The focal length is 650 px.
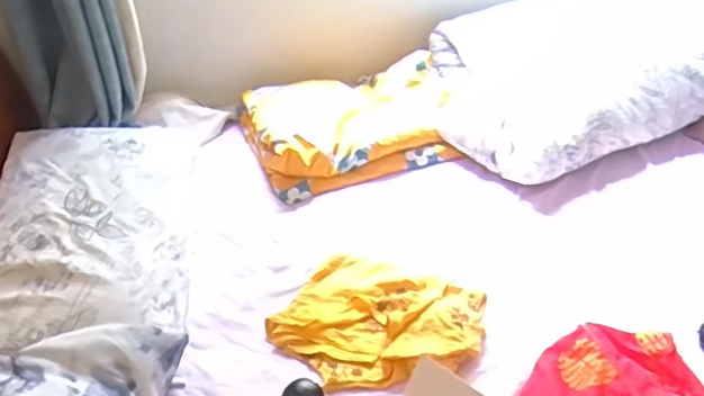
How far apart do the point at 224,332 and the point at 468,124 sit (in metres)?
0.733

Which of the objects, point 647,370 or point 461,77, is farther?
point 461,77

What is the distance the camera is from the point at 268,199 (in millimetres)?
1477

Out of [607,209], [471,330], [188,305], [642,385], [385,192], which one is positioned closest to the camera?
[642,385]

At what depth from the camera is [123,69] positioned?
1.548 metres

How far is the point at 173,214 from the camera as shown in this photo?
1324mm

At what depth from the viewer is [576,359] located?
100.5cm

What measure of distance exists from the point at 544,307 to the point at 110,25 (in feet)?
3.706

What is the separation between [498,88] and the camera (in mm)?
1562

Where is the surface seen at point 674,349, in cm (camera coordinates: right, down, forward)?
(49.1, 23.0, 98.5)

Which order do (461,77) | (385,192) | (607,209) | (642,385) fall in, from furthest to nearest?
1. (461,77)
2. (385,192)
3. (607,209)
4. (642,385)

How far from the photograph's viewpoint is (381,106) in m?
1.635

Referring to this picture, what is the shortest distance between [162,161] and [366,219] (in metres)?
0.470

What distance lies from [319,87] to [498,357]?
95.5cm

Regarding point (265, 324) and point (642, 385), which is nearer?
point (642, 385)

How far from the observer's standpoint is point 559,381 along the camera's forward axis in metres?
0.986

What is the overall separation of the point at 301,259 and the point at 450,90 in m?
0.590

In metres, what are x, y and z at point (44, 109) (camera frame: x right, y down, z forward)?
(-0.757, -0.217, 1.590)

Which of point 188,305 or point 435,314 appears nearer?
point 435,314

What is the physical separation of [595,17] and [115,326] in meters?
1.393

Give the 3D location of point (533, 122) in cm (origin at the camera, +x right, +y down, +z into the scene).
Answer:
(40.3, -16.8, 143.3)

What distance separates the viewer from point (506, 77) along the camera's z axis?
5.209ft

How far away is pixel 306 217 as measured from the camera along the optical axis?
1.440 metres
